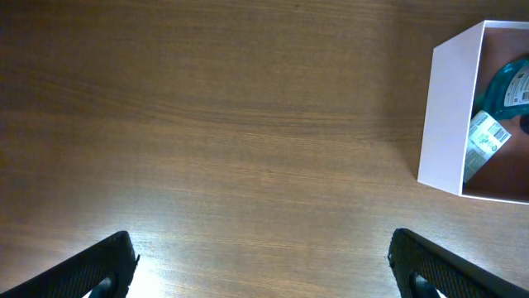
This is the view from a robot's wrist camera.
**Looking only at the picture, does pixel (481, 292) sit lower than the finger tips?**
Yes.

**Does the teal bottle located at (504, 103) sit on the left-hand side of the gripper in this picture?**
No.

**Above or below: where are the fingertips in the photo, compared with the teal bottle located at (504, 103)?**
Below.

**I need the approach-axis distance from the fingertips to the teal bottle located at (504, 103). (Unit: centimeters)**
25.5 centimeters.

